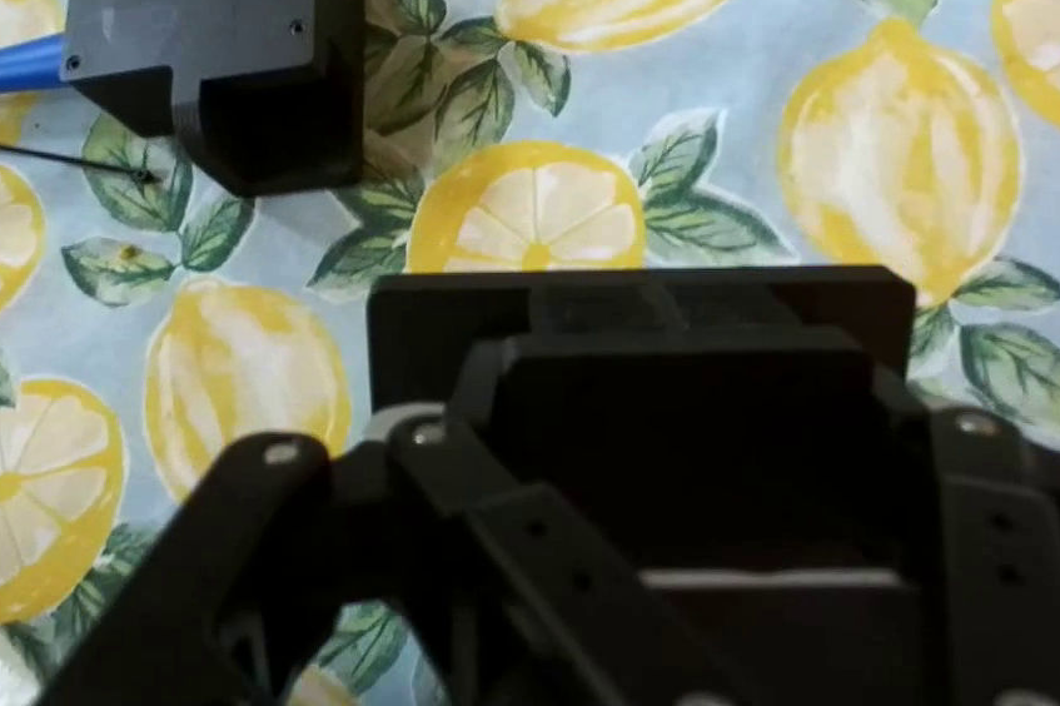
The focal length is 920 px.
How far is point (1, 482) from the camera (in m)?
0.31
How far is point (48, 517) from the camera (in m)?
0.30
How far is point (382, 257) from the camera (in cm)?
30.5
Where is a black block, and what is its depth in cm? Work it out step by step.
Pixel: (219, 18)
Opposite edges: (64, 31), (363, 50)
Apparent size = √((363 - 64)² + (50 - 31)²) = 300 px
Real size ≈ 9.6 cm
Depth = focal length × real size / apparent size = 920 × 9.6 / 300 = 29.4 cm
